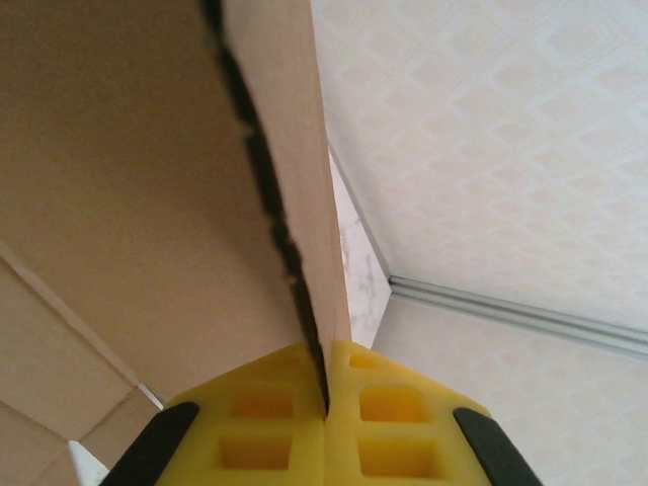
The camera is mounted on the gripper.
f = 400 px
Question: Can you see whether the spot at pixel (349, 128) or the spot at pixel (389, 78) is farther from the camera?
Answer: the spot at pixel (349, 128)

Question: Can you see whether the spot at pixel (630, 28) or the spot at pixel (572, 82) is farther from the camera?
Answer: the spot at pixel (572, 82)

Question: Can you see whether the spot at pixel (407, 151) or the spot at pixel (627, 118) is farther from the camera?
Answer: the spot at pixel (407, 151)

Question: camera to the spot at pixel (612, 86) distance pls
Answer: 29 centimeters

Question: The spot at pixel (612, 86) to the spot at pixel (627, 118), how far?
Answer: 4 centimeters

